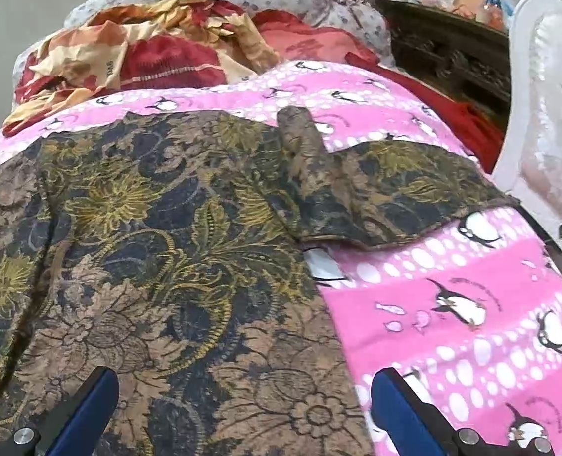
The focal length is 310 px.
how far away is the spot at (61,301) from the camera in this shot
207 mm
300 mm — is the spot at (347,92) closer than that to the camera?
nope
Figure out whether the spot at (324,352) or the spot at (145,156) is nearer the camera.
the spot at (324,352)
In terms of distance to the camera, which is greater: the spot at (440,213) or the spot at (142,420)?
the spot at (440,213)
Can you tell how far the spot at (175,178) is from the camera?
303 mm
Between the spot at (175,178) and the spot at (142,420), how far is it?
232 mm
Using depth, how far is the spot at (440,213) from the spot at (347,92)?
270 mm
